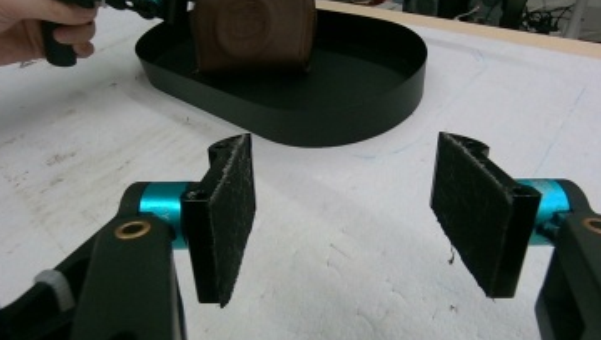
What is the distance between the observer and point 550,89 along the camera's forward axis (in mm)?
260

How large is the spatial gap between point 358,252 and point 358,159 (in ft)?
0.239

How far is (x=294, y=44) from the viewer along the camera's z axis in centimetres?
31.5

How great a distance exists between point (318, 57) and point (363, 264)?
23.4 cm

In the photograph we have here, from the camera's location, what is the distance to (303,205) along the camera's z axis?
211mm

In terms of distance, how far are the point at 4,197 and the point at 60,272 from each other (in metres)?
0.251

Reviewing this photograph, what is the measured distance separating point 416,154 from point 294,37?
15.4 cm

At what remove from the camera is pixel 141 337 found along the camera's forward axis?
0.166 feet

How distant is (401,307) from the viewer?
6.16 inches

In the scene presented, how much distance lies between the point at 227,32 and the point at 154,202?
0.261m

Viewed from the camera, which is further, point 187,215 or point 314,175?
point 314,175

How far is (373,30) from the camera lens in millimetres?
329

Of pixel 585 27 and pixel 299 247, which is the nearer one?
pixel 299 247

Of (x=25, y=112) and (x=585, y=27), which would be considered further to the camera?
(x=585, y=27)

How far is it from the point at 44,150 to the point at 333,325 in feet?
0.913

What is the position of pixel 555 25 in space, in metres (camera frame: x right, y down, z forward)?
(1.153, -0.654, 1.604)

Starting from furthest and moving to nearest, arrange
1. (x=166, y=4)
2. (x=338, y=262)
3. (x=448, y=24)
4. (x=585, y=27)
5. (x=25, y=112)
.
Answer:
(x=585, y=27) → (x=448, y=24) → (x=25, y=112) → (x=166, y=4) → (x=338, y=262)

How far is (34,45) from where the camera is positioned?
332mm

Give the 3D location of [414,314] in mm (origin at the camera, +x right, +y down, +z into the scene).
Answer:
(50, 63, 153)

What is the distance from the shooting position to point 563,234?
69 mm

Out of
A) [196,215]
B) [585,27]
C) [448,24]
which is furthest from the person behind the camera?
[585,27]

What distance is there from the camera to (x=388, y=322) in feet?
0.500

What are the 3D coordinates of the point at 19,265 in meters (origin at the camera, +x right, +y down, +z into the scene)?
(-0.160, 0.055, 0.211)
